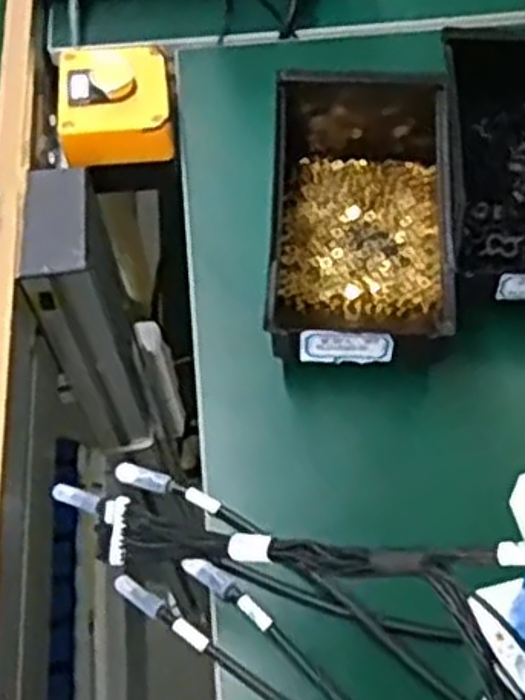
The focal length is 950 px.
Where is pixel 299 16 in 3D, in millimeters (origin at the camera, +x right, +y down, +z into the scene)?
(28, -256, 715)

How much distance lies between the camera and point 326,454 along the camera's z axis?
21.22 inches

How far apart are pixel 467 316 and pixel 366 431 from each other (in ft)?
0.290

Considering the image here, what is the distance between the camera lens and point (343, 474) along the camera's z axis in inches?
21.29

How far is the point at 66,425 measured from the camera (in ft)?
2.314

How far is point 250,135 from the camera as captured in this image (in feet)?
2.131

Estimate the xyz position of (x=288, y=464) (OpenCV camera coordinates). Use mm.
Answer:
(16, 66, 552)

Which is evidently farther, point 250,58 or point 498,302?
point 250,58

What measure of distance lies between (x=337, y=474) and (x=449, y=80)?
0.242 m

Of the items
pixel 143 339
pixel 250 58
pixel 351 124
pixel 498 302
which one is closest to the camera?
pixel 498 302

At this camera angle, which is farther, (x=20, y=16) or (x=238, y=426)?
(x=20, y=16)

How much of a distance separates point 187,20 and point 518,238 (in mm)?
320

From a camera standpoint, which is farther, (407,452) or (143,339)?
(143,339)

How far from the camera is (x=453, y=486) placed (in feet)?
1.819

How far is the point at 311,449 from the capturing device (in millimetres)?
538

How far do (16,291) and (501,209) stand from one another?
0.292 metres

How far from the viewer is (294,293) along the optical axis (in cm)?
56.6

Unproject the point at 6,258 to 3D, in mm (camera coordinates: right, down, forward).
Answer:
(-145, -53, 552)

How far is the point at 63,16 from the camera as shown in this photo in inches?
27.39

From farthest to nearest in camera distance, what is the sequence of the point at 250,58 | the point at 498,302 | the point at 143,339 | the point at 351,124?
the point at 143,339 → the point at 250,58 → the point at 351,124 → the point at 498,302

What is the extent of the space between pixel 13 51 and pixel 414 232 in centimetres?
29.8

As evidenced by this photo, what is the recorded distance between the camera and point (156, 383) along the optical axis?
0.781m

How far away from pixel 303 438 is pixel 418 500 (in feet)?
0.256
